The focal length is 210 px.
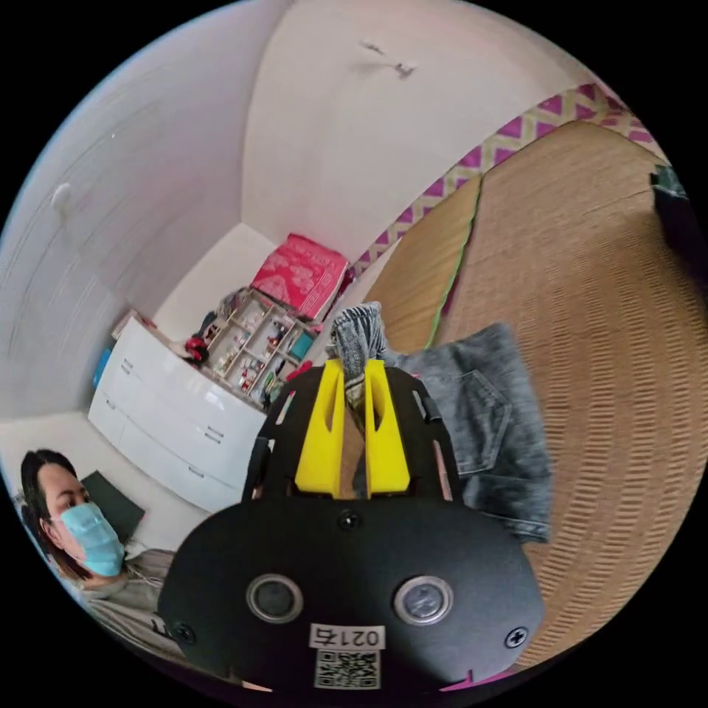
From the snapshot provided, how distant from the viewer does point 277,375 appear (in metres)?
2.964

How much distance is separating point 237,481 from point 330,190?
10.918ft

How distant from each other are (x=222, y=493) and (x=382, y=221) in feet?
11.272

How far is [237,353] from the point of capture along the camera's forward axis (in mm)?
2735

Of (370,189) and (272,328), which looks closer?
(370,189)

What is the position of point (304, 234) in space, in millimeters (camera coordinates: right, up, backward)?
(-768, 1806, -2650)

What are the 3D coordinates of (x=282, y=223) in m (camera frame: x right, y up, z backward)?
(-1.111, 2.014, -2.597)

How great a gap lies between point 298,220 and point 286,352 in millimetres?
1882

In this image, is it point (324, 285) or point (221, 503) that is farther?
point (324, 285)

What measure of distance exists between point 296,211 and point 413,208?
5.164 ft

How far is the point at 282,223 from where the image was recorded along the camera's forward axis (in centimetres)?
259.0

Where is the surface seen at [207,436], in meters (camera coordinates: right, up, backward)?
(-1.617, -0.809, -1.849)

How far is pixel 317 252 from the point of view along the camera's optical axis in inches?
105.47

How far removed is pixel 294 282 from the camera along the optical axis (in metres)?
2.643

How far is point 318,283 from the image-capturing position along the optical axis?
2.701 m

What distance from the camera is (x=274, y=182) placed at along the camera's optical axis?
195.8 centimetres

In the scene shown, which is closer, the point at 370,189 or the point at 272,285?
the point at 370,189

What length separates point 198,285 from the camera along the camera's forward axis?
8.894ft

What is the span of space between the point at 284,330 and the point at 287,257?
104.8 cm

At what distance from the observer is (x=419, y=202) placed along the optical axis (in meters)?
1.567

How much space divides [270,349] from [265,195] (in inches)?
86.89
